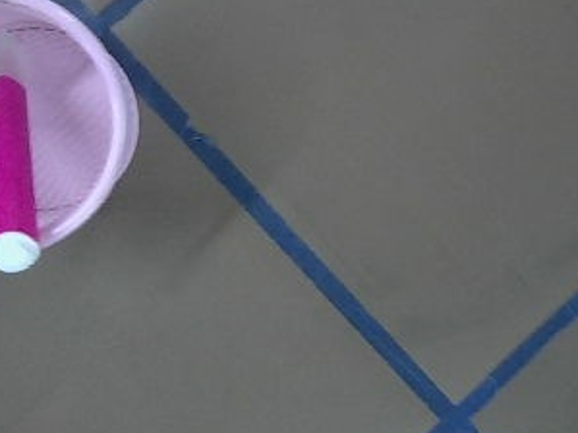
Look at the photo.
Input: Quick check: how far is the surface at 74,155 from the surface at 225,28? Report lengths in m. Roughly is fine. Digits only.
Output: 0.09
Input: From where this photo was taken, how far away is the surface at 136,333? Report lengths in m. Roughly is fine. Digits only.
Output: 0.41
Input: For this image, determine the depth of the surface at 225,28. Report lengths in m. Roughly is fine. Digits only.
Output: 0.40
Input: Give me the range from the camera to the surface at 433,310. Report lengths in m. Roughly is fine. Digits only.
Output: 0.42
